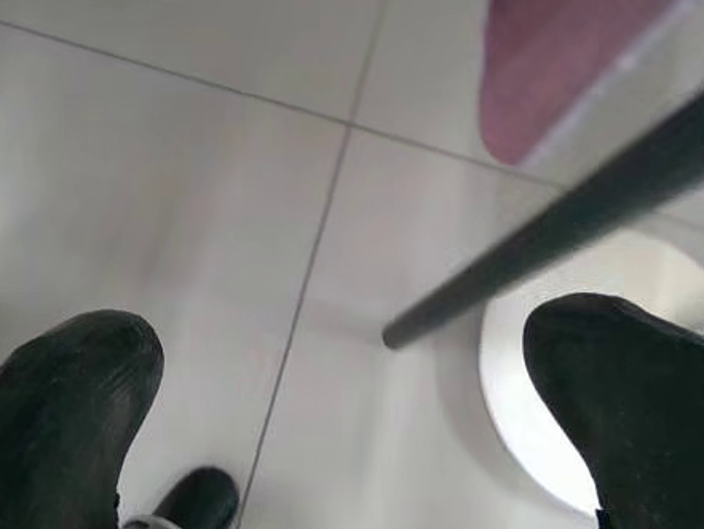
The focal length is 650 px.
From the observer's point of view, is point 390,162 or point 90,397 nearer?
point 90,397

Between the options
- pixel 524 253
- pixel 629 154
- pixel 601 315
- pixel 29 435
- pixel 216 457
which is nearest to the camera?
pixel 29 435

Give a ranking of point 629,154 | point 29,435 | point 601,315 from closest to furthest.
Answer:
point 29,435
point 601,315
point 629,154

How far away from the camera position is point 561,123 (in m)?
0.262

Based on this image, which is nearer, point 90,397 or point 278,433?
point 90,397

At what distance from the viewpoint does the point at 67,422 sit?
0.067 metres

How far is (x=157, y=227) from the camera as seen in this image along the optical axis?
66.6 cm

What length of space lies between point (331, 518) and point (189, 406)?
0.174 metres

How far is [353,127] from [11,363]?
70.5 cm

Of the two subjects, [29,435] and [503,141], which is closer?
[29,435]

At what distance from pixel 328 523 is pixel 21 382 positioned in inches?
23.53

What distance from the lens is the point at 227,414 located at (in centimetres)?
62.5

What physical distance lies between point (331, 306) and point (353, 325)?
0.100 feet

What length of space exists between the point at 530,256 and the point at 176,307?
0.428 metres

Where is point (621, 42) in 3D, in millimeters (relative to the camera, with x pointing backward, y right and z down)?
(-217, 86, -71)

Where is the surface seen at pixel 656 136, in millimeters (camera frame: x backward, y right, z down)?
(-228, 102, -43)

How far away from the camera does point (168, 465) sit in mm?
600

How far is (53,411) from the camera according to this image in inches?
2.60

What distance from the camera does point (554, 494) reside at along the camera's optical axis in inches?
24.91

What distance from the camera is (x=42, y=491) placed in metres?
0.061

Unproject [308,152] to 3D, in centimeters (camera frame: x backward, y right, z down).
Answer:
(-73.0, -5.0, -12.6)

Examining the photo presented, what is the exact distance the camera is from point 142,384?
9.0cm
